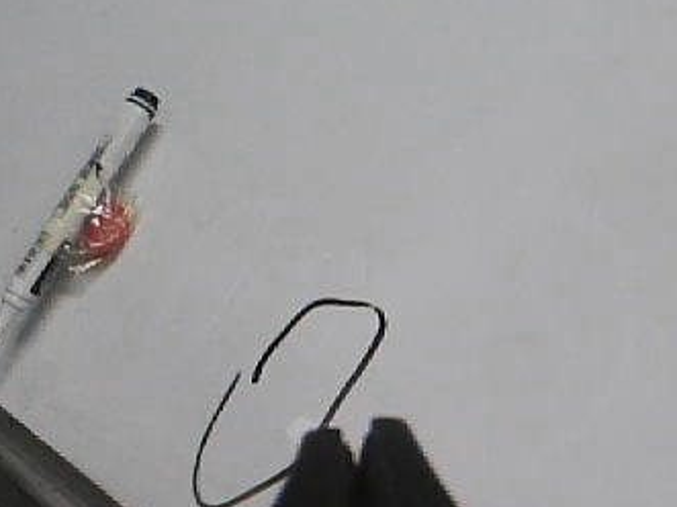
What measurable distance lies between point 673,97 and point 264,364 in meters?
0.185

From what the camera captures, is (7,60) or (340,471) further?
(7,60)

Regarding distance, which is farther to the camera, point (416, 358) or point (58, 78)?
point (58, 78)

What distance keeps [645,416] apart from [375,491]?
0.805 feet

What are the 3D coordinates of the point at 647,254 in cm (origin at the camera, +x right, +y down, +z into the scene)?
(10.6, 0.0, 34.1)

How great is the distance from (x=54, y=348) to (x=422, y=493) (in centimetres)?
38.9

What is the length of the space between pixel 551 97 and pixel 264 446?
17.3 cm

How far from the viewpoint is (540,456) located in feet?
1.085

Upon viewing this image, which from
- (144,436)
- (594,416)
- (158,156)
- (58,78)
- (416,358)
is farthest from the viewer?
(58,78)

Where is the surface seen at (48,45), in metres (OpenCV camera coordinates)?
(-0.160, -0.115, 0.555)

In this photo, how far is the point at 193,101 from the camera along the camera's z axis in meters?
0.482

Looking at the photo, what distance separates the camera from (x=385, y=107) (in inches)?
16.65

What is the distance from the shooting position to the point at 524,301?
356 millimetres

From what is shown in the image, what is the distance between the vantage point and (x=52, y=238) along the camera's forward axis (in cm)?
45.3

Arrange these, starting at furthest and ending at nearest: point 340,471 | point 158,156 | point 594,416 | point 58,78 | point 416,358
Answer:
point 58,78 → point 158,156 → point 416,358 → point 594,416 → point 340,471

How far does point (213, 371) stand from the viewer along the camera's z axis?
1.342ft

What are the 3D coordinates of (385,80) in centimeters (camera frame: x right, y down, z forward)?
(2.0, -7.5, 42.9)

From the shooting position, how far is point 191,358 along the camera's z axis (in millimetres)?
418

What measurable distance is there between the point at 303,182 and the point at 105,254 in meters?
0.102

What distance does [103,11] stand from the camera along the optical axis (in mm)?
544

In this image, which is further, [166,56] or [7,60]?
[7,60]

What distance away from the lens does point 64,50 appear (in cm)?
54.6

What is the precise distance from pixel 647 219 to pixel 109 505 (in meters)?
0.236
